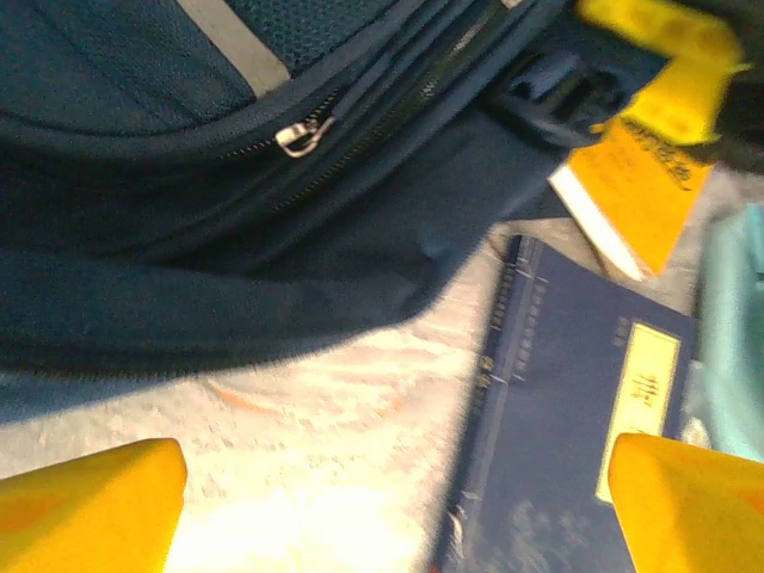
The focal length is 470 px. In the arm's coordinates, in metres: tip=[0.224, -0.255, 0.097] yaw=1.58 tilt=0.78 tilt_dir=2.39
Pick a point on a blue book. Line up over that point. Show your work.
Blue book: pixel (585, 361)
Spot straight below the gripper: (264, 407)
Gap right in the picture ≈ 0.155 m
Gap up in the picture ≈ 0.010 m
Picture right, in the arm's axes = (cos(yaw), sin(yaw)) = (cos(1.58), sin(1.58)) = (-0.009, 1.000)
Picture up, in the arm's axes = (-sin(yaw), cos(yaw)) = (-1.000, -0.009)
Move = gap right × picture right + gap up × picture up = 0.155 × (-0.009, 1.000) + 0.010 × (-1.000, -0.009) = (-0.011, 0.155) m
Goal = tip + move = (0.224, -0.255) + (-0.011, 0.155) = (0.213, -0.100) m
Length of the move = √((-0.011)² + 0.155²) = 0.155 m
Already lined up (within 0.02 m)? 0.155 ≥ 0.02, so no
